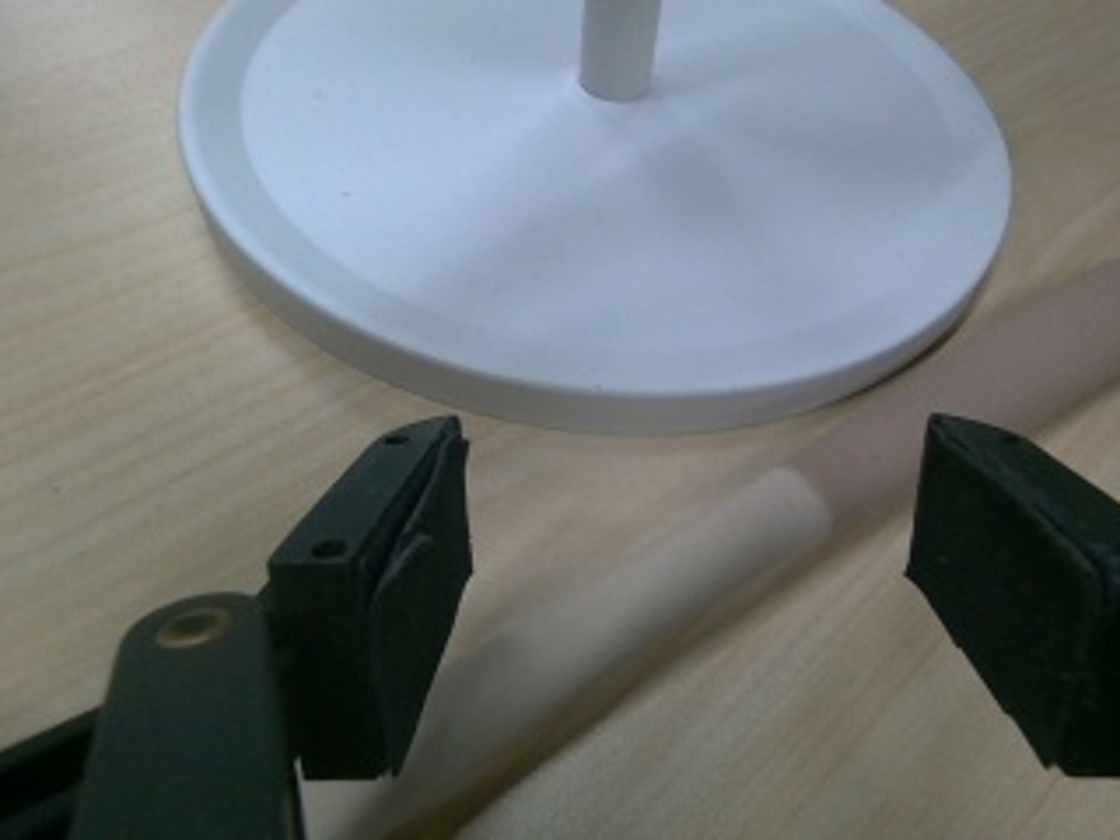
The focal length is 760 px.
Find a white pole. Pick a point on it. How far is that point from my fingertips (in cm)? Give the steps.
Where the fingertips would meet: at (685, 470), depth ≈ 11.4 cm
White pole: at (628, 71), depth ≈ 18.9 cm
Forward = object depth - fingertip depth = 18.9 - 11.4 = 7.5 cm
Right of the fingertips ≈ -0.8 cm
Down from the fingertips ≈ -9.4 cm
Distance = sqrt(forward^2 + right^2 + down^2) = sqrt(7.5^2 + (-0.8)^2 + (-9.4)^2) = 12.1 cm
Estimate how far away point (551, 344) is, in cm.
14.3
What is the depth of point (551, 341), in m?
0.144
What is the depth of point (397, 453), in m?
0.086
